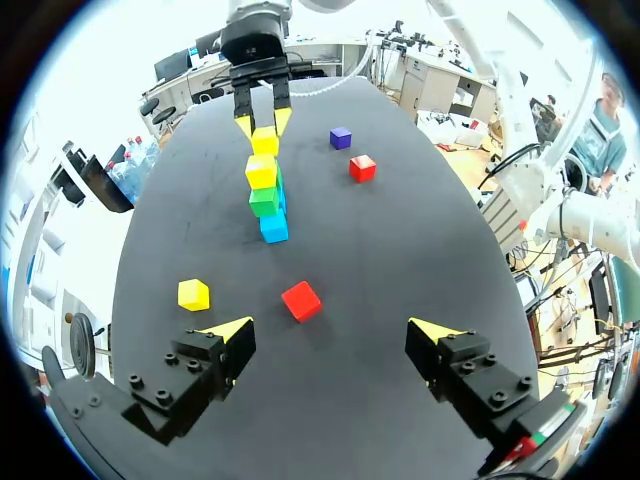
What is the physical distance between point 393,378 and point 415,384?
0.03m

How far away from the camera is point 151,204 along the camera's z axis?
31.2cm

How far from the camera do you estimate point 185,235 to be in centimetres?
27.6

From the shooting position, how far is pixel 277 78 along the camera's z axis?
204 mm

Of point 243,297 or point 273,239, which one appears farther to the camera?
point 273,239

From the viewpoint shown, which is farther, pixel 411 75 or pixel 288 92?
pixel 411 75

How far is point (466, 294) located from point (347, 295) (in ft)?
0.54

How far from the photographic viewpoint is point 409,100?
1.63 meters

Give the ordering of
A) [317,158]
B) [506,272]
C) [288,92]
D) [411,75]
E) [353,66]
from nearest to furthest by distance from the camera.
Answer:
[288,92], [506,272], [317,158], [411,75], [353,66]

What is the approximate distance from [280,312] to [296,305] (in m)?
0.04

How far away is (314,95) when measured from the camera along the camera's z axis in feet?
1.68

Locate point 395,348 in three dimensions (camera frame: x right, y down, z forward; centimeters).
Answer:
(7.3, 11.6, 20.6)

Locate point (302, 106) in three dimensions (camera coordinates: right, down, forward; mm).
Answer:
(-73, -368, 471)

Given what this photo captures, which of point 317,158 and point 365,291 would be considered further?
point 317,158

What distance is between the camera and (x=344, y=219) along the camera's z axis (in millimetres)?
289

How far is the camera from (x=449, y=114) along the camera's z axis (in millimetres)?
1605

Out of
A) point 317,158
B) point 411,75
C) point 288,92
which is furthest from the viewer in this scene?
point 411,75

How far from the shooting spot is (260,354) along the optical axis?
202 mm

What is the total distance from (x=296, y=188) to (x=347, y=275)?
159 millimetres

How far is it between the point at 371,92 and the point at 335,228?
0.55 metres

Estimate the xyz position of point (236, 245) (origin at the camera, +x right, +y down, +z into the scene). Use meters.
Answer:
(-0.127, 0.001, 0.268)

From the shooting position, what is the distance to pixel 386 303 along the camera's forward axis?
0.23 metres

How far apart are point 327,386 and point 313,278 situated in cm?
12.7
